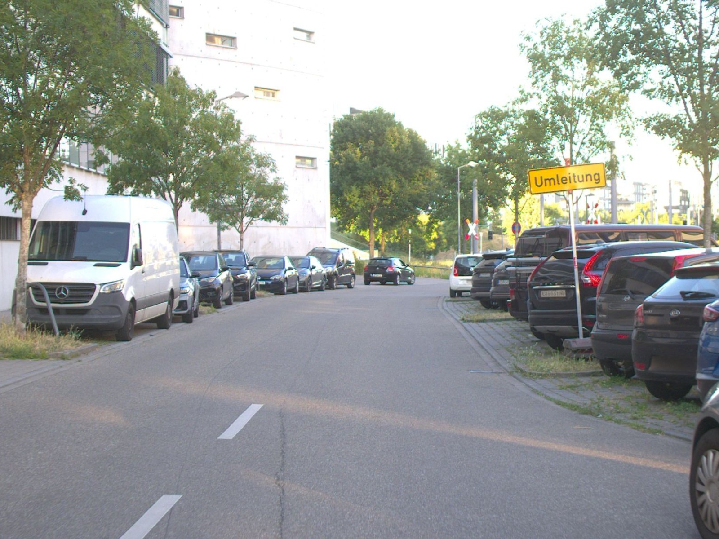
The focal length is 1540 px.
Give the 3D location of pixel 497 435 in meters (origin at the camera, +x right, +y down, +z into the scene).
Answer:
(1.19, 1.41, 13.24)

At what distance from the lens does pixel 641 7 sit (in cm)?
2150

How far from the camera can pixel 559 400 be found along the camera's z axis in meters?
16.8

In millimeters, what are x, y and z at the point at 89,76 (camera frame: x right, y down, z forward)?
(-3845, -2733, 21930)

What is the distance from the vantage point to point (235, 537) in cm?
827

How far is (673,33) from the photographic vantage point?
21442mm

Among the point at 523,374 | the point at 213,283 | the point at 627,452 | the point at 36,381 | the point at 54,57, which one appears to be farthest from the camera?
the point at 213,283

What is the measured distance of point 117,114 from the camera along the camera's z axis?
2429 cm

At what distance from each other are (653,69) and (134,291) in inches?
375

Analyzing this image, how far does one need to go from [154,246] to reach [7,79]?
20.1ft

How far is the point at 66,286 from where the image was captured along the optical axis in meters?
25.6

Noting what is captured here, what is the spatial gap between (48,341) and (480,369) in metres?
6.42

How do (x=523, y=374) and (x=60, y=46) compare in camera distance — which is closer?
(x=523, y=374)

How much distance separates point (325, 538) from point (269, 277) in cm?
4866

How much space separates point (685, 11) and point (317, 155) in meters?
56.0

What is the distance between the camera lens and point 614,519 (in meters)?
8.91

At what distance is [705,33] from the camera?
22.3m

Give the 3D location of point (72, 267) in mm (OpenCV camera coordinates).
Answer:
(-4850, -45, 26016)

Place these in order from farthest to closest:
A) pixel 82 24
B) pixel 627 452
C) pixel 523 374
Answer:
pixel 82 24 > pixel 523 374 > pixel 627 452

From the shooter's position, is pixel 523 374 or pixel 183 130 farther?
pixel 183 130

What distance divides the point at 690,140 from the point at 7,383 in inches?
381

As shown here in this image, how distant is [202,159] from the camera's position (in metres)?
37.5

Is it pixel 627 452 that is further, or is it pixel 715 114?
pixel 715 114
